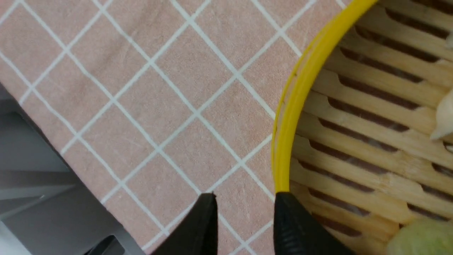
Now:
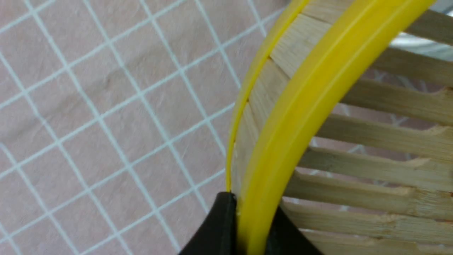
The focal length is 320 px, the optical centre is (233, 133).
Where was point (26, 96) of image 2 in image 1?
[106, 12]
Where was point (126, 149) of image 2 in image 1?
[229, 55]
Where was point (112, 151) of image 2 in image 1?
[213, 60]
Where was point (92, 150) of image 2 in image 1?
[189, 63]
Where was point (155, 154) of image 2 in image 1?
[267, 53]
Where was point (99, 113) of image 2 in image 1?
[190, 13]
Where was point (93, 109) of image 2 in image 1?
[182, 10]
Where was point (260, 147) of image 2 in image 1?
moved
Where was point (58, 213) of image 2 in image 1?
[167, 149]
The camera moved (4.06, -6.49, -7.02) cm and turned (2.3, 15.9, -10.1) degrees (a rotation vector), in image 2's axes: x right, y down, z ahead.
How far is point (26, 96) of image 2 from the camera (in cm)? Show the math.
In image 1: (106, 12)
Lens distortion: small
Corrected for the turn = (106, 12) rotated by (-2.3, -15.9, 10.1) degrees = (19, -23)
Disparity in y = -23 − 96 = -119 px
Pixels from centre = -23 − 133 = -156 px
Depth = (focal length × move down − pixels from centre × move ahead) ÷ disparity = (320 × (-6.49) − (-156) × (-7.02)) ÷ (-119) = (-2076.8 − 1095.12) ÷ (-119) = -3171.92 ÷ (-119) = 26.7 cm
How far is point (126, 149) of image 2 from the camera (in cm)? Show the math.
In image 1: (229, 55)
Lens distortion: small
Corrected for the turn = (229, 55) rotated by (-2.3, -15.9, 10.1) degrees = (152, 58)
Disparity in y = 58 − 149 = -91 px
Pixels from centre = 58 − 133 = -75 px
Depth = (focal length × move down − pixels from centre × move ahead) ÷ disparity = (320 × (-6.49) − (-75) × (-7.02)) ÷ (-91) = (-2076.8 − 526.5) ÷ (-91) = -2603.3 ÷ (-91) = 28.6 cm
